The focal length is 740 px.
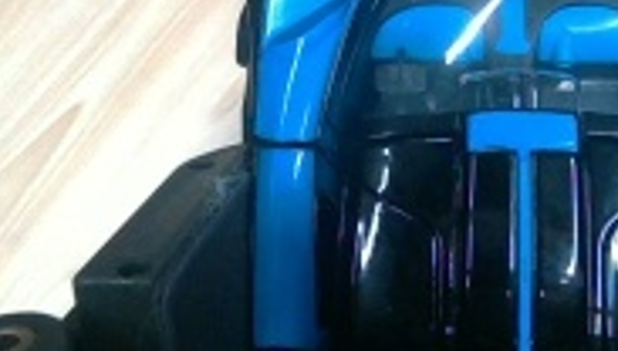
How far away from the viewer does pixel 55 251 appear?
0.334 m

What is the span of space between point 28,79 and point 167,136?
0.075m

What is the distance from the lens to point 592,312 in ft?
0.247

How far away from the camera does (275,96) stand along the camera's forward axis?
8.8 centimetres

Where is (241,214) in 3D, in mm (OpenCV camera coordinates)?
(-7, 4, 86)

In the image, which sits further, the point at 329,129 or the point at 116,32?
the point at 116,32

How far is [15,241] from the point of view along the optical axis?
34.1cm

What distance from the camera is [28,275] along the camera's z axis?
33.5 centimetres

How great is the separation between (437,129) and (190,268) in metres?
0.030

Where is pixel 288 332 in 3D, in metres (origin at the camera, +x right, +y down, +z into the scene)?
(-0.002, 0.018, 0.085)

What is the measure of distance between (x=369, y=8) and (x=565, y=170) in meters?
0.030

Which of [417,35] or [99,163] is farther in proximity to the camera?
[99,163]

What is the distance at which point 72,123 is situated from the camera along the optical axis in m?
0.345

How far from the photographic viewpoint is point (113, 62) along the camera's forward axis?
345 mm

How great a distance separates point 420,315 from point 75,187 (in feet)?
0.923

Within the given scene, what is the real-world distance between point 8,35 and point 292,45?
0.311 metres

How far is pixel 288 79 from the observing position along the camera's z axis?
3.44 inches

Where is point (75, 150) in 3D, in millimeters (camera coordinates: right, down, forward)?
(-99, -11, 341)

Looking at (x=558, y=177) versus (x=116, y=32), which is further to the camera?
(x=116, y=32)

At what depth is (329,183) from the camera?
86 mm

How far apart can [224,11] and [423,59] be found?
26.2 centimetres
